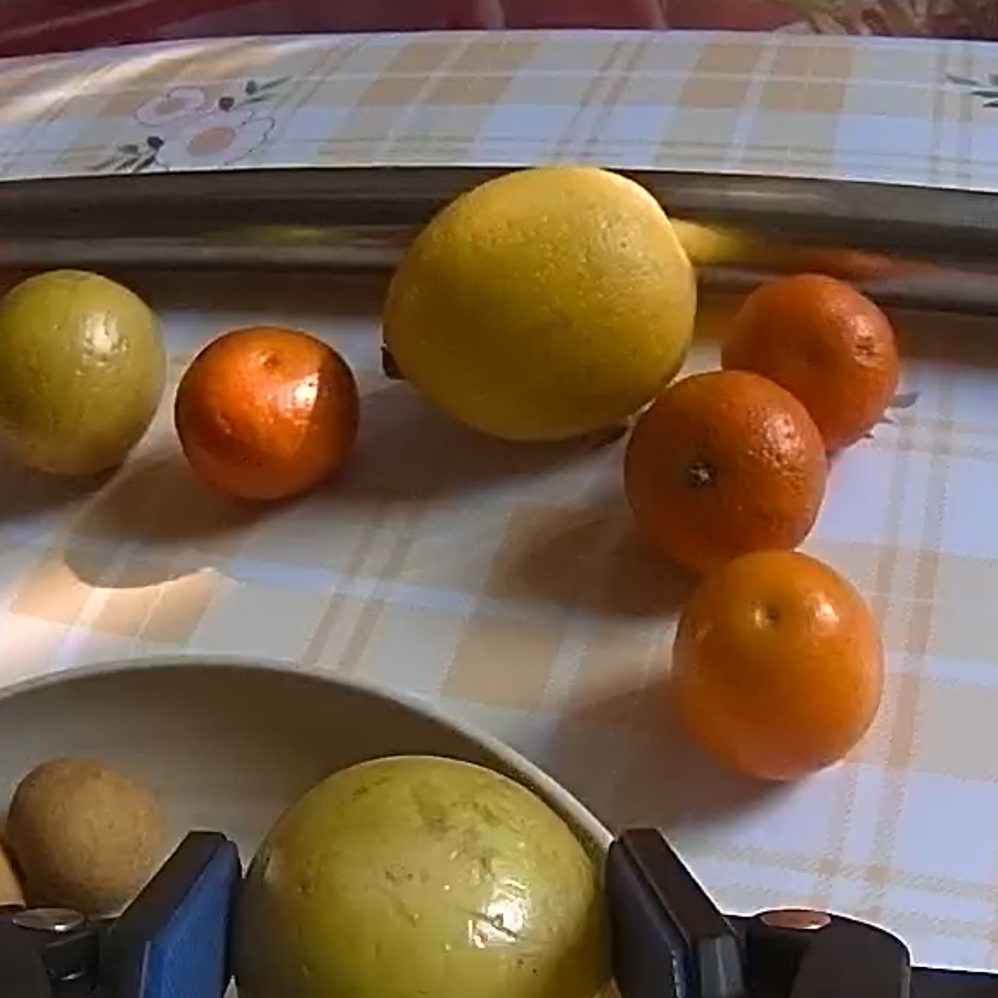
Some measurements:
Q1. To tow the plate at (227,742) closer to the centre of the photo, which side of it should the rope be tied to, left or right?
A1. right

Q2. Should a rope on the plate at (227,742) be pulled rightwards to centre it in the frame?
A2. yes

